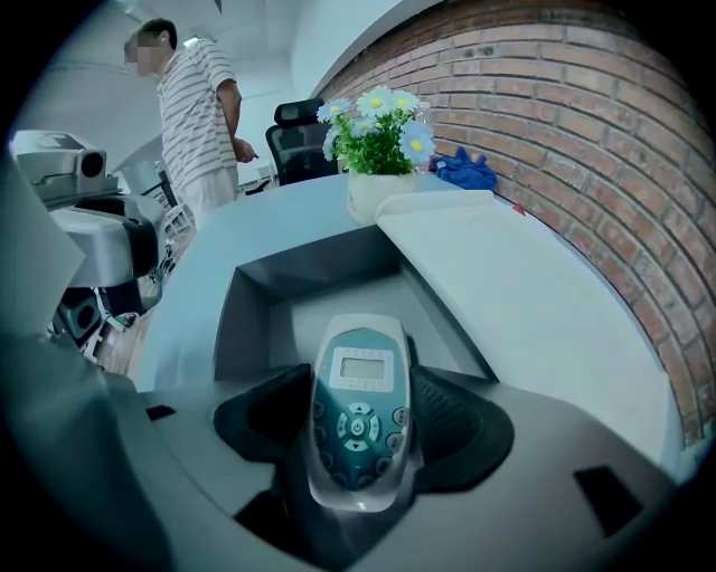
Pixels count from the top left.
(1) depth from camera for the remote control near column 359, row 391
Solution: 7.9 centimeters.
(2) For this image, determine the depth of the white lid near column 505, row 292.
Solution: 7.0 centimeters.
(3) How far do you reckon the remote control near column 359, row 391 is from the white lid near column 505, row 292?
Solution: 9.0 centimeters.
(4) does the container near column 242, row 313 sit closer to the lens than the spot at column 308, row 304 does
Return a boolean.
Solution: True
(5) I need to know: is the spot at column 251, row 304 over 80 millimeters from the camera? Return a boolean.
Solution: True
